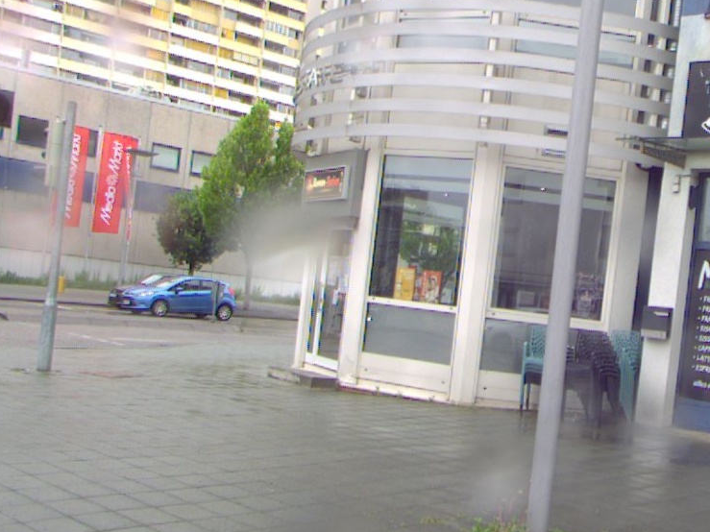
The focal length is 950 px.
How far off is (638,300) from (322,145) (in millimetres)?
5489

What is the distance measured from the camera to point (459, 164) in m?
12.7

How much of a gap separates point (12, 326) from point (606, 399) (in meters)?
14.8

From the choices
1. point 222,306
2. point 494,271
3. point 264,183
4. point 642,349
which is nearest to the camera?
point 642,349

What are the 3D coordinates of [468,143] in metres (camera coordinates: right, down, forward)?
(1.52, -1.56, 12.59)

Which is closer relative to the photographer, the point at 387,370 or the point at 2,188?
the point at 387,370

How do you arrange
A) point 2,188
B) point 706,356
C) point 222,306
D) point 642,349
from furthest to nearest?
point 2,188 → point 222,306 → point 642,349 → point 706,356

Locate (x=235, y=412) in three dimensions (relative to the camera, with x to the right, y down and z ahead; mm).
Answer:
(-1221, 1506, 10419)

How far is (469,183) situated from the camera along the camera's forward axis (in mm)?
12369

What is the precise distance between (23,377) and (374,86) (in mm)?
5536

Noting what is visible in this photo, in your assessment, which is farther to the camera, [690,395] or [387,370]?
[387,370]

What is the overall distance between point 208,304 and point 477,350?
934 inches

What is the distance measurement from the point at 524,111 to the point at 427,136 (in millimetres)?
1289

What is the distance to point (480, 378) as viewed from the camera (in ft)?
40.5

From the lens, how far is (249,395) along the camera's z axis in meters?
11.9

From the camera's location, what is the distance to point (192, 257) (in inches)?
2215

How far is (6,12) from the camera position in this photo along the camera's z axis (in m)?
7.99

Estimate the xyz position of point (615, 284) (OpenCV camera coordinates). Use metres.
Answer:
(3.42, 0.23, 12.10)

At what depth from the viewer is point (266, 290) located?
63.8 metres

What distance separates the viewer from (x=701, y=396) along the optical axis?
10.9 meters

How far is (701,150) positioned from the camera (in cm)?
1100

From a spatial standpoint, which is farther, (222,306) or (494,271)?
(222,306)

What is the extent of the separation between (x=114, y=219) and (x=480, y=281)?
137 ft
